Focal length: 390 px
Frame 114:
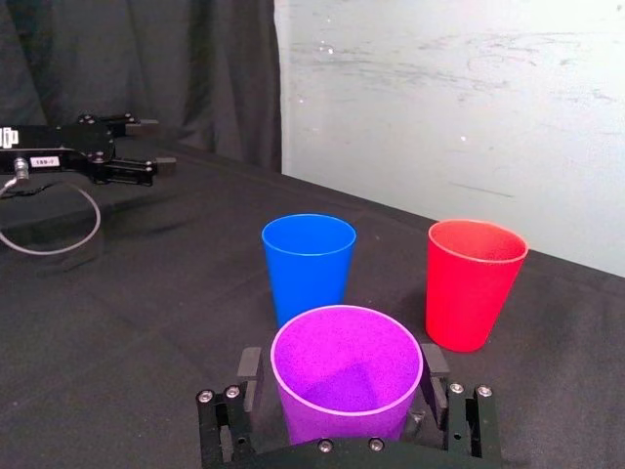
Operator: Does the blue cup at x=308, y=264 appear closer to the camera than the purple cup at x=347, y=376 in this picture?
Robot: No.
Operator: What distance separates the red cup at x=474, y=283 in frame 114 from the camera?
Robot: Roughly 24.1 centimetres.
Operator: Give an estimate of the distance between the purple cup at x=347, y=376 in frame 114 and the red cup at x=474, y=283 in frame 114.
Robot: Roughly 10.6 centimetres.
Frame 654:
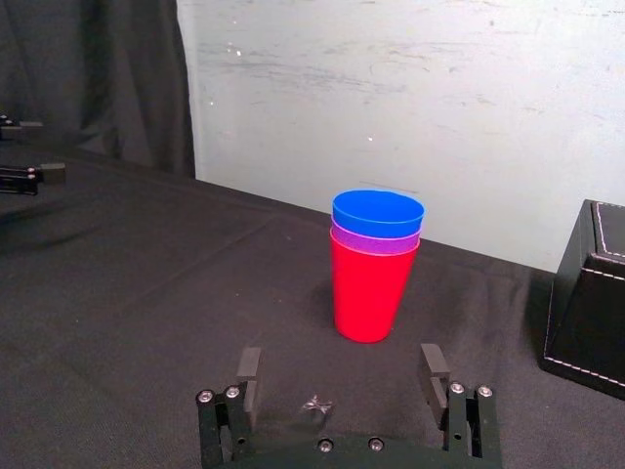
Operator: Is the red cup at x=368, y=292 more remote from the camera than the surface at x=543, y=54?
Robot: No.
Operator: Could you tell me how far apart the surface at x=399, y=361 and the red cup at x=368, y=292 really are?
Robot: Roughly 5.9 centimetres.
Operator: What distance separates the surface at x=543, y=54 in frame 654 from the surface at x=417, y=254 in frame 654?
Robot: Roughly 40.4 centimetres.
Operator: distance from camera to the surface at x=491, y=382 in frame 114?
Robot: Roughly 25.4 centimetres.
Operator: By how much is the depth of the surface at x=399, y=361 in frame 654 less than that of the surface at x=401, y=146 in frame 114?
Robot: 51.3 centimetres.
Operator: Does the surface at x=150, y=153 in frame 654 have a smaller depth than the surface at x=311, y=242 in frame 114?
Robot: No.
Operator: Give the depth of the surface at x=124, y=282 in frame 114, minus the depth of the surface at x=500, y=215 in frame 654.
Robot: -33.8 centimetres.
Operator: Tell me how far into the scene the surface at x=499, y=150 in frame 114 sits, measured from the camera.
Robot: Roughly 67.6 centimetres.
